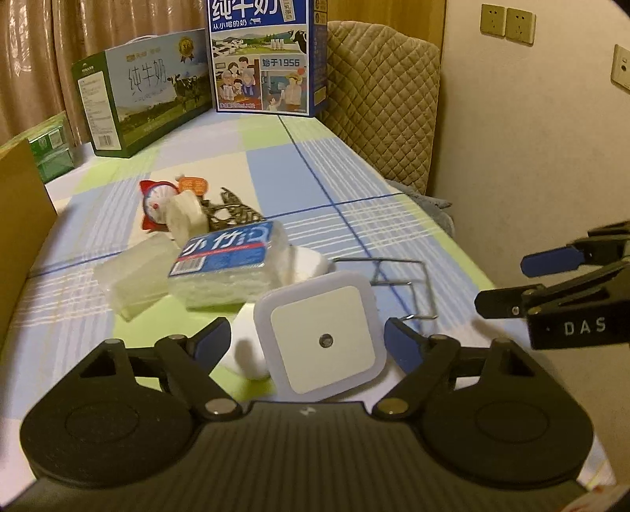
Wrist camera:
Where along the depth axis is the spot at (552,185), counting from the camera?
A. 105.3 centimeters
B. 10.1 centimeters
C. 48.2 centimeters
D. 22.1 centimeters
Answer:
C
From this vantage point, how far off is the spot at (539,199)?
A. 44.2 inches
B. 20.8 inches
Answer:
B
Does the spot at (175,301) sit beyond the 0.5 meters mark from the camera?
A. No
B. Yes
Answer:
A
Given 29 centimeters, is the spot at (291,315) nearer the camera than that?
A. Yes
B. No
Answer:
A
